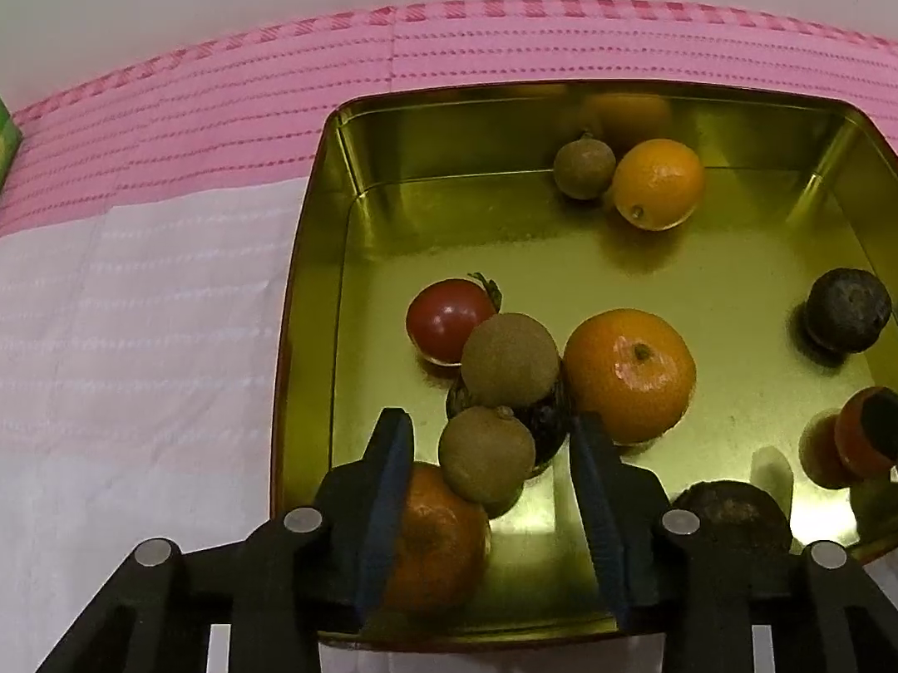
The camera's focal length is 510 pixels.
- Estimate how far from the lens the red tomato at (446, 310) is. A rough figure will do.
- 155 millimetres
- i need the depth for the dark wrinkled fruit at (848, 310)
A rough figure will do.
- 155 millimetres
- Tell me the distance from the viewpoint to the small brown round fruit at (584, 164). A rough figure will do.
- 195 millimetres
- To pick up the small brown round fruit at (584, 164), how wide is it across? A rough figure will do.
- 24 millimetres
